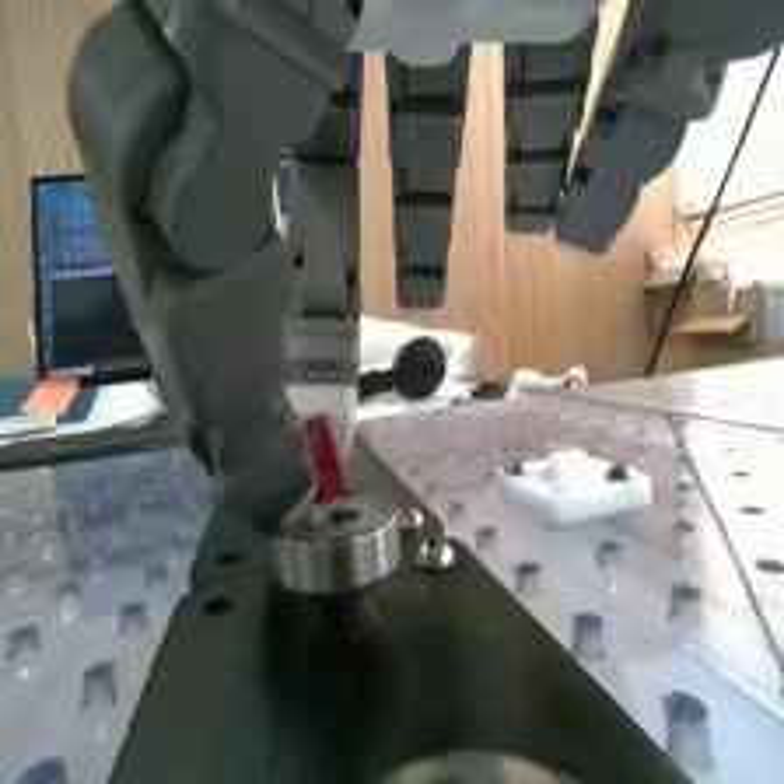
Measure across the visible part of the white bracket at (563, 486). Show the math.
Physical size ≈ 4.5 cm
Edge pixels: (509, 496), (647, 473)
Size in the image = √((647 - 509)² + (496 - 473)²) = 140 px
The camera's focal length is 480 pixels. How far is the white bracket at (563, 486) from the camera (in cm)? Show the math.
Distance from the camera = focal length · physical size / size in the image = 480 · 4.5 / 140 = 15.4 cm
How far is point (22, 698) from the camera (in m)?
0.098
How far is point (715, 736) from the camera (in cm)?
7.2
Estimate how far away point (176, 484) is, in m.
0.249
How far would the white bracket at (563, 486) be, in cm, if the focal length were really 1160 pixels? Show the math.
Distance from the camera = focal length · physical size / size in the image = 1160 · 4.5 / 140 = 37.3 cm
